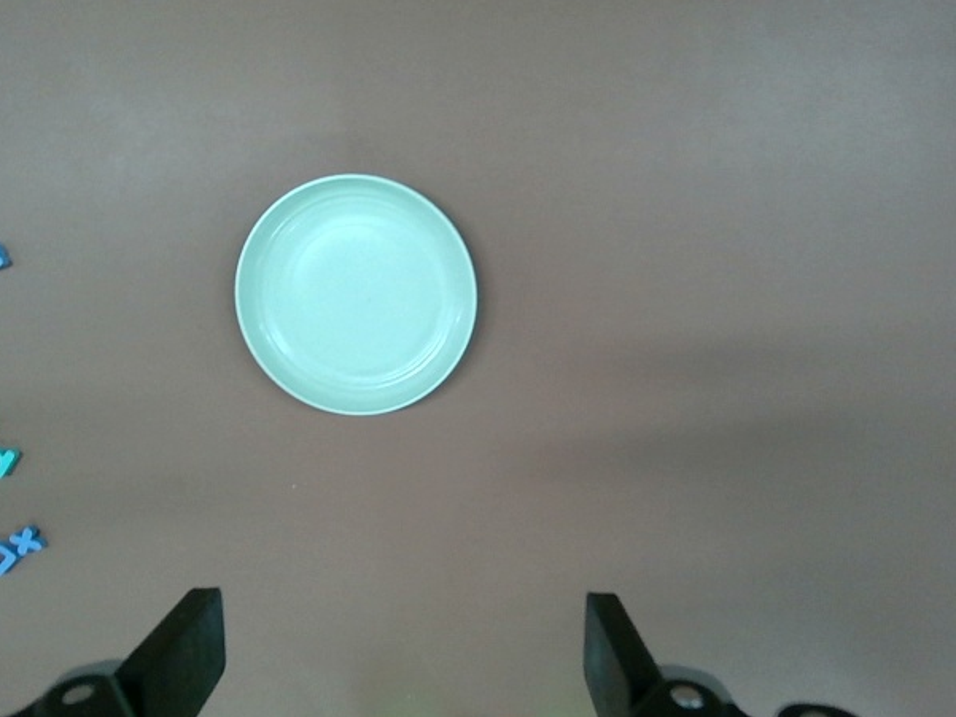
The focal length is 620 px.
The end effector reaches the green plate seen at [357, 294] with its fingertips after moving 6.6 cm left, 9.2 cm up and 37.5 cm forward.
